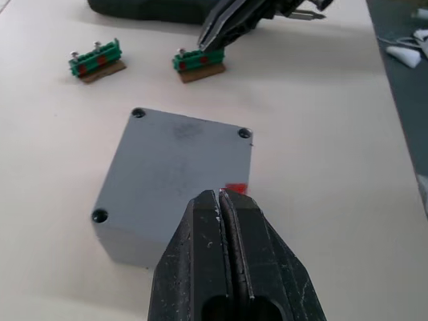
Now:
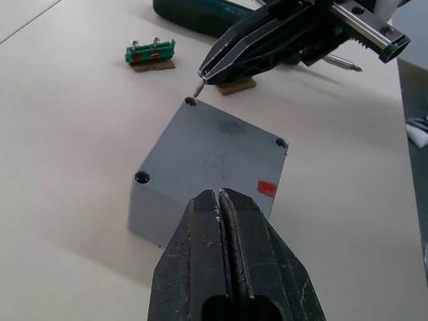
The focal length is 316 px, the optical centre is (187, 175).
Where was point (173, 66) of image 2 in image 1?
[124, 66]
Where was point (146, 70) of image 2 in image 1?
[96, 79]
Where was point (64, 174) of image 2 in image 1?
[33, 218]
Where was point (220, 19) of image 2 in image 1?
[165, 1]
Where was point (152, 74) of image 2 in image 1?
[103, 81]
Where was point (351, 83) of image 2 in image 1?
[318, 32]
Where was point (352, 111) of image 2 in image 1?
[324, 64]
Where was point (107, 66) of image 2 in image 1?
[55, 85]
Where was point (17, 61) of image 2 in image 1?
out of view
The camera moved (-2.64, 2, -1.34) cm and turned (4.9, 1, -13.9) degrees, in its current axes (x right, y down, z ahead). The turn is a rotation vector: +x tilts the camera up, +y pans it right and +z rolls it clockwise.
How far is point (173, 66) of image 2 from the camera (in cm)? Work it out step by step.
Match in image 1: (124, 66)
Lens distortion: small
With the camera's turn undone = (124, 66) rotated by (-4.9, -1, 13.9) degrees = (144, 83)
Disparity in x = 144 - 173 = -29 px
Pixels from centre = 144 - 187 = -43 px
Depth = (focal length · move right - pixels from centre · move ahead) / disparity = (316 · (-2.64) - (-43) · (-1.34)) / (-29) = (-834.24 - 57.62) / (-29) = -891.86 / (-29) = 30.8 cm
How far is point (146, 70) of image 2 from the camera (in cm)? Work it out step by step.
Match in image 1: (96, 79)
Lens distortion: small
With the camera's turn undone = (96, 79) rotated by (-4.9, -1, 13.9) degrees = (114, 88)
Disparity in x = 114 - 146 = -32 px
Pixels from centre = 114 - 187 = -73 px
Depth = (focal length · move right - pixels from centre · move ahead) / disparity = (316 · (-2.64) - (-73) · (-1.34)) / (-32) = (-834.24 - 97.82) / (-32) = -932.06 / (-32) = 29.1 cm
